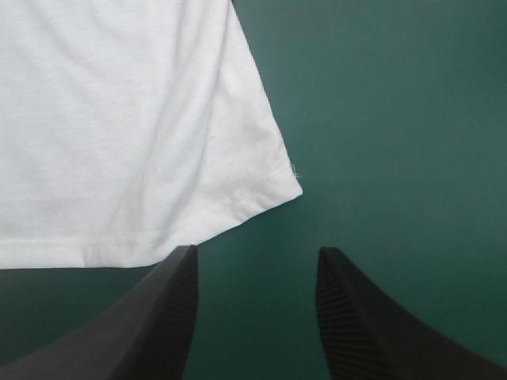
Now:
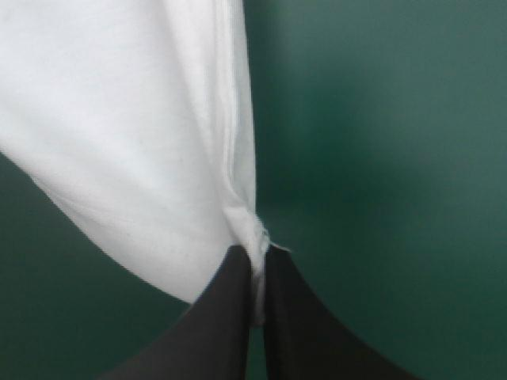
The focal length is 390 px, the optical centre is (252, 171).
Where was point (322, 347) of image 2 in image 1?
on the gripper
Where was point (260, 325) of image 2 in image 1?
on the gripper
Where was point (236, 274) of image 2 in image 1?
on the gripper
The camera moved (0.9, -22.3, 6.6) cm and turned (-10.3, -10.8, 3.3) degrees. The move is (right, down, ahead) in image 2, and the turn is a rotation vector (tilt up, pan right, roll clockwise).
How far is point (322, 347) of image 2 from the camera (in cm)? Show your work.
Match in image 1: it moves with the camera, so can't triangulate
Depth ≈ 6.9 cm
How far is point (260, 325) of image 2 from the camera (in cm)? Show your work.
Match in image 1: it moves with the camera, so can't triangulate
Depth ≈ 11.4 cm
